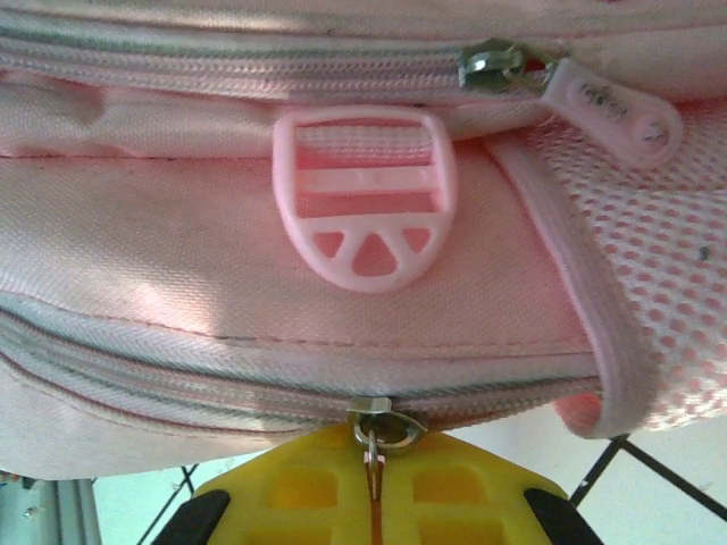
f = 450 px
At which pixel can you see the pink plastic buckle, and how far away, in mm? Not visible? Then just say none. (364, 193), 77 mm
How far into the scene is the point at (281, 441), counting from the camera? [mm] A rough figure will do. 85 mm
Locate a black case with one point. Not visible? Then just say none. none
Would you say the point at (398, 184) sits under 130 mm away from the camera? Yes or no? Yes
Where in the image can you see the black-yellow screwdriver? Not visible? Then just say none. none
